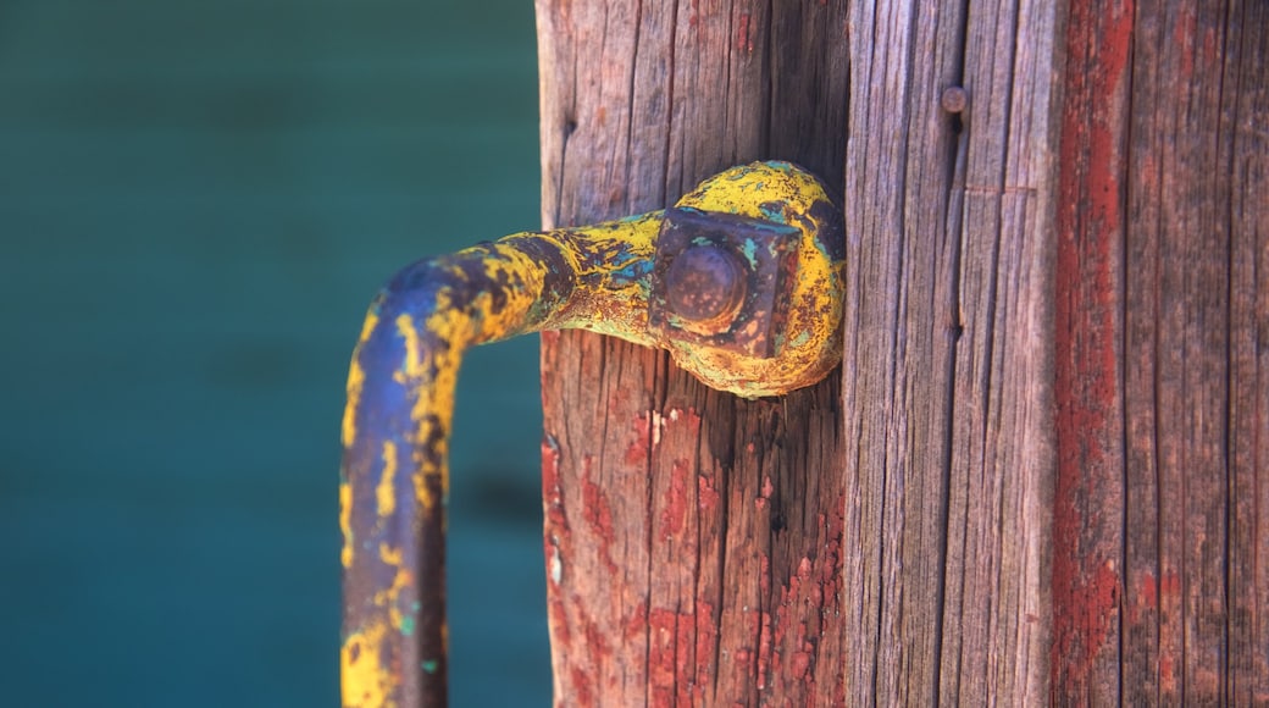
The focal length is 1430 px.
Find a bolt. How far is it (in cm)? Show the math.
Position in the image: (704, 283)
Edges: (666, 300), (742, 265)
Size in pixels = sqrt((742 - 666)^2 + (300 - 265)^2) = 84 px
Actual size: about 1.9 cm
Distance = focal length * actual size / size in pixels = 1430 * 1.9 / 84 = 32.3 cm
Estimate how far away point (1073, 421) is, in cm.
32.4
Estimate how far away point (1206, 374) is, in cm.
31.6
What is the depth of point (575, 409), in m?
0.38
